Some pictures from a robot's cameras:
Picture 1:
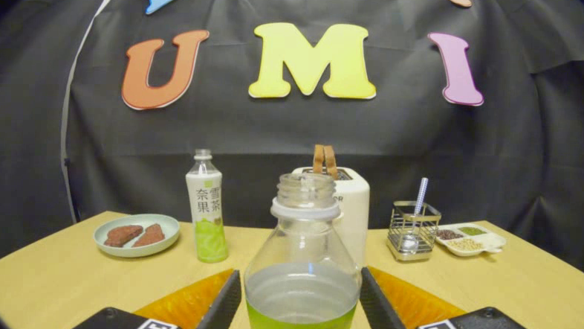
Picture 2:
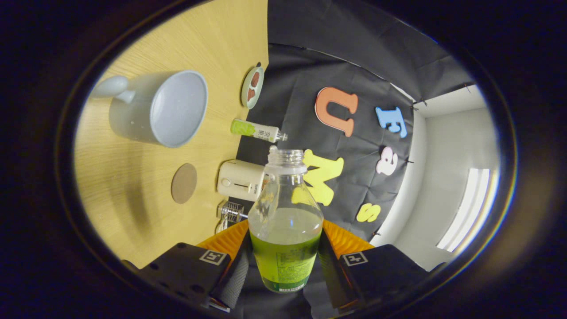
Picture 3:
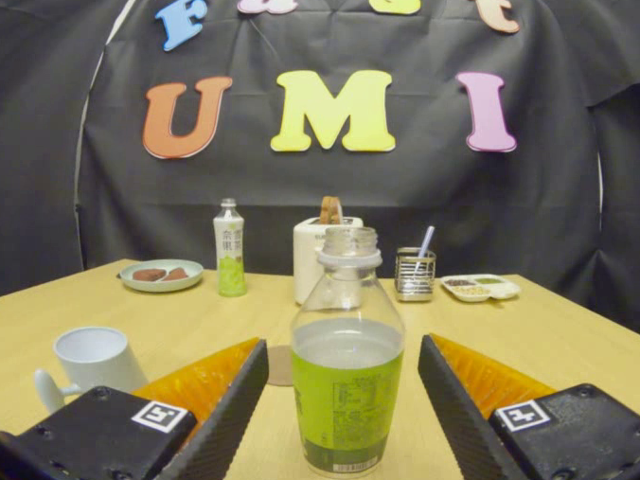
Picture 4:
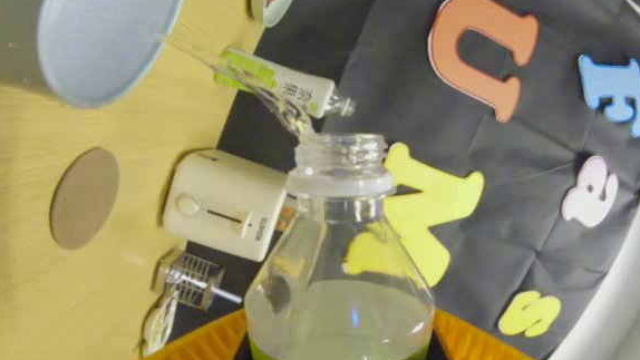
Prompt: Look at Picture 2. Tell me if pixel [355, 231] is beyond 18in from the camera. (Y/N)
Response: Y

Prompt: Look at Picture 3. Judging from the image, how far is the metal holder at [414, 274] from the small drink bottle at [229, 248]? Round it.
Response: 14in

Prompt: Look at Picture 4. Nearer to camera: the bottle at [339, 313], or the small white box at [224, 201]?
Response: The bottle

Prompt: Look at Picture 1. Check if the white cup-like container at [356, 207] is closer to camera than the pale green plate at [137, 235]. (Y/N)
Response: Y

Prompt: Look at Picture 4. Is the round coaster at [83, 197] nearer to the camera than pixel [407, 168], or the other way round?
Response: The round coaster at [83, 197]

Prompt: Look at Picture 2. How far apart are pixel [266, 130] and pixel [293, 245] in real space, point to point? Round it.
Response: 18in

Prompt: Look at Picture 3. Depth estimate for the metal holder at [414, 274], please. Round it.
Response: 21in

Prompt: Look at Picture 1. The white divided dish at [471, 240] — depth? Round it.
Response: 14in

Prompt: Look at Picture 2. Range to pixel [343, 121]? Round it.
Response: 31in

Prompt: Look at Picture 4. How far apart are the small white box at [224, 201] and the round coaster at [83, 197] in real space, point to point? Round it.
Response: 9in

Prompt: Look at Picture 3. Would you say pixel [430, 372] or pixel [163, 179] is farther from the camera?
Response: Pixel [163, 179]

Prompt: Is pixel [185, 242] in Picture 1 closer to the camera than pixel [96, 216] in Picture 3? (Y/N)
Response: Y

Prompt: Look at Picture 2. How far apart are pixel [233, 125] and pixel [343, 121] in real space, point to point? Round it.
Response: 25in

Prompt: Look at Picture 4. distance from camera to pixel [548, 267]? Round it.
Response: 36in

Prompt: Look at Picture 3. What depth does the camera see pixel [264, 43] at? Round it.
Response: 31in

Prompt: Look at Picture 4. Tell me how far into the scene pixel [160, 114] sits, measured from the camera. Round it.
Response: 17in

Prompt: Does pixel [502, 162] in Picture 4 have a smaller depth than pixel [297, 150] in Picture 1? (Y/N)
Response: N

